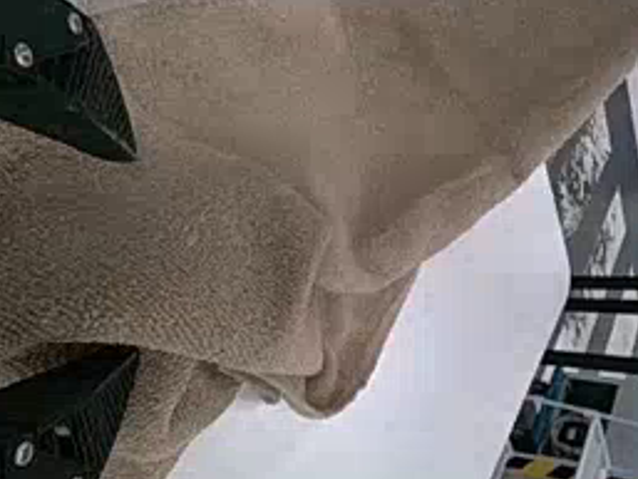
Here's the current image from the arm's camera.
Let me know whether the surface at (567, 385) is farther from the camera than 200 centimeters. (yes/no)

yes

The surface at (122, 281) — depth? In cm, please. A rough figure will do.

19

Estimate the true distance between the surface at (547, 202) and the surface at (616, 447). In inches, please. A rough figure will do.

80

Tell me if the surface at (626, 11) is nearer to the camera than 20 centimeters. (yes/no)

no

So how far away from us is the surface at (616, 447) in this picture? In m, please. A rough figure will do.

2.16

